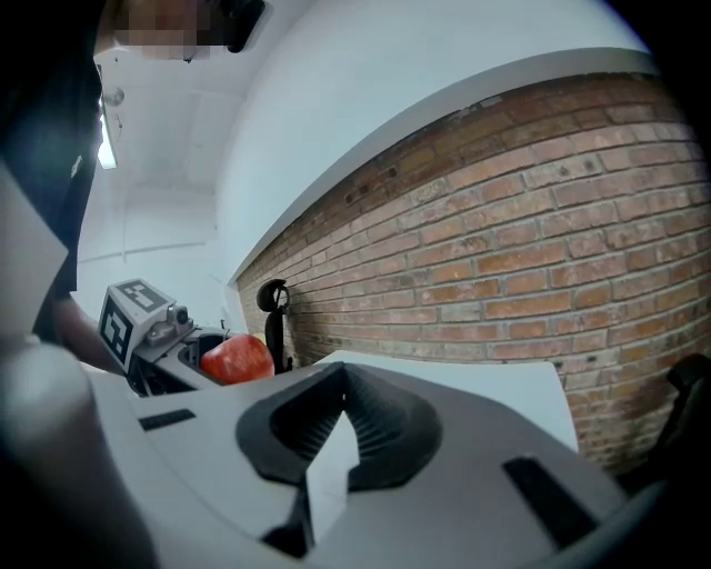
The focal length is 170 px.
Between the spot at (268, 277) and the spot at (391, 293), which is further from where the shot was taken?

The spot at (268, 277).

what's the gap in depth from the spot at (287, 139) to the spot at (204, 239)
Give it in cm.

131.6 cm.

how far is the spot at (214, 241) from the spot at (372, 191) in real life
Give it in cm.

251.4 cm.

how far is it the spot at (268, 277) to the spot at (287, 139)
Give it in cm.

92.0 cm.

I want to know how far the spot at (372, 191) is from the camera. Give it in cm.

51.5 cm.

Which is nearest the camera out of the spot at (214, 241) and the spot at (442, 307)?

The spot at (442, 307).

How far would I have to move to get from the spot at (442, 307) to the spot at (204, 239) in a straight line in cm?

281.1 cm.

